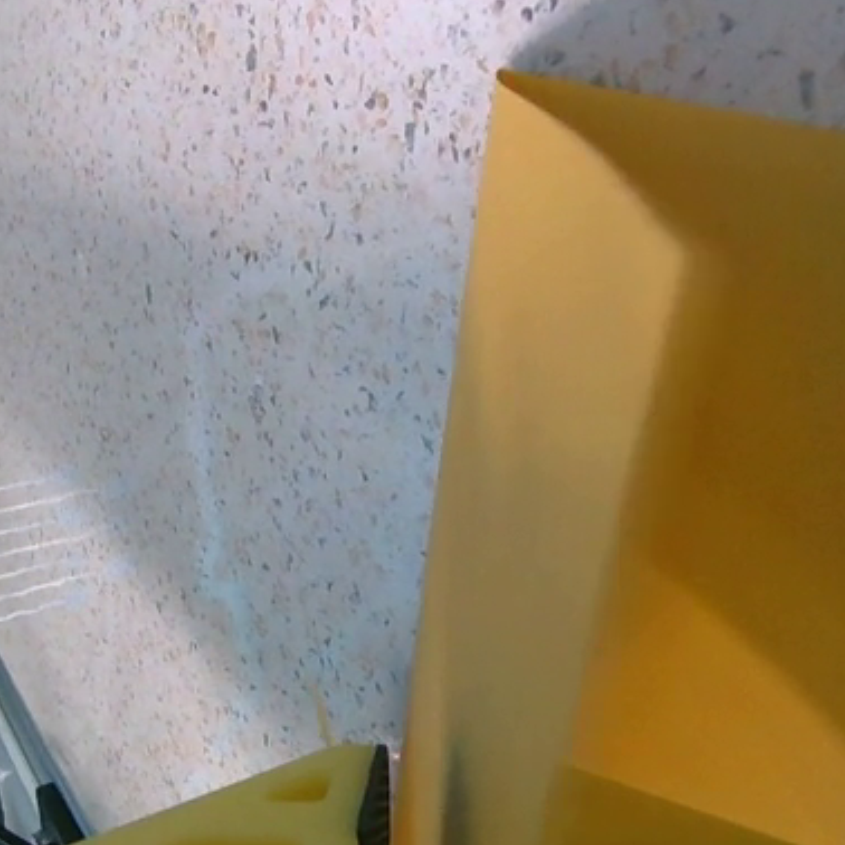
Find the distance between the orange-yellow paper seen at [776, 551] and the camera.
Answer:
9.1 cm
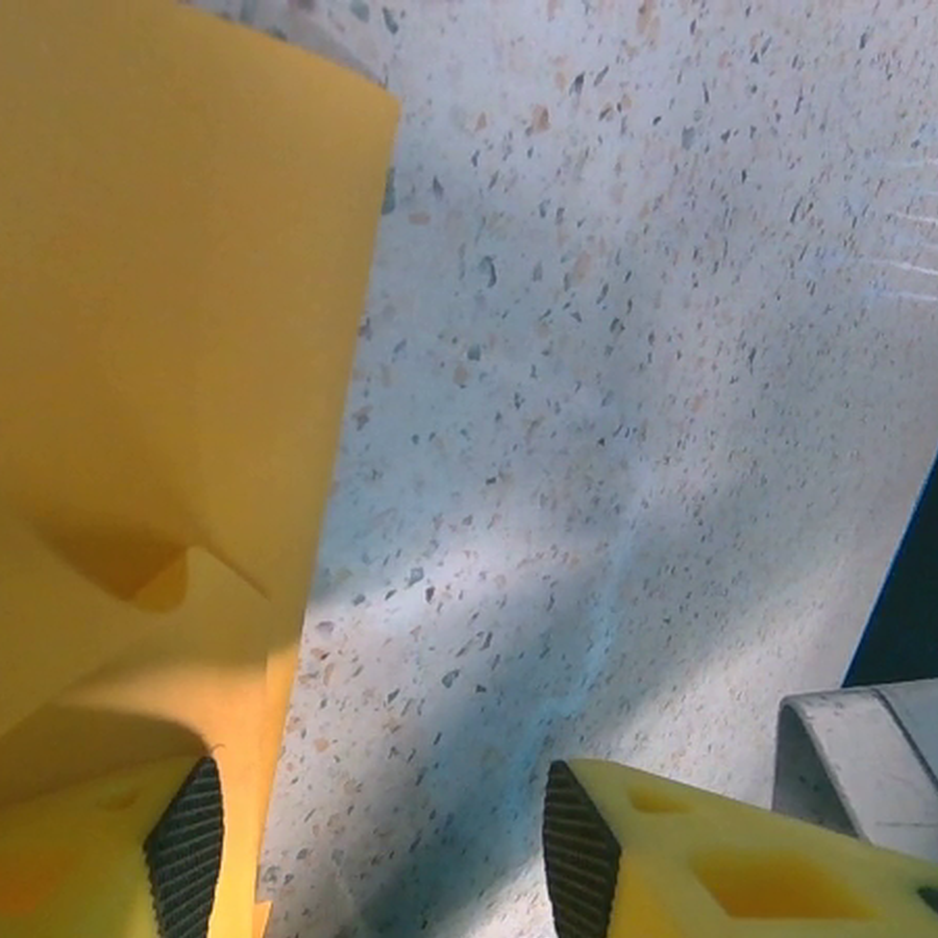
Find the distance between the orange-yellow paper seen at [38, 251] and the camera.
Answer:
5.8 cm
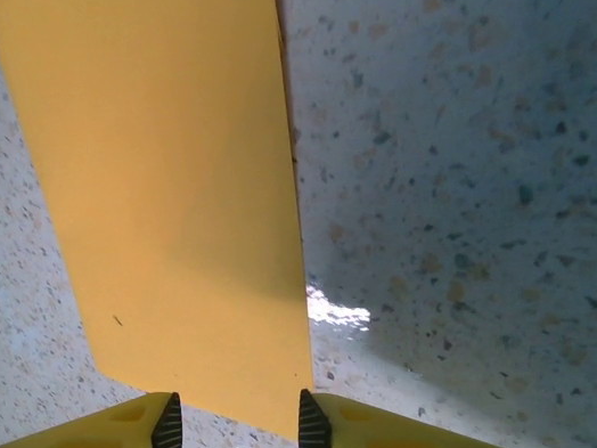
Find the distance between the orange-yellow sheet seen at [145, 75] and the camera.
Answer:
11.5 cm
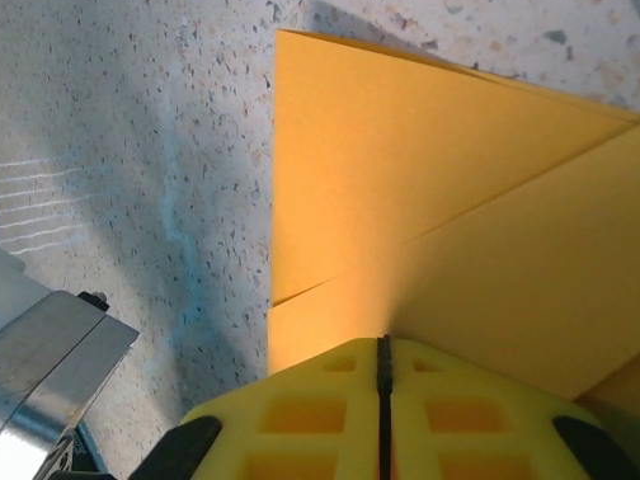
Find the distance between the orange-yellow paper sheet seen at [381, 296] and the camera.
Answer:
9.1 cm
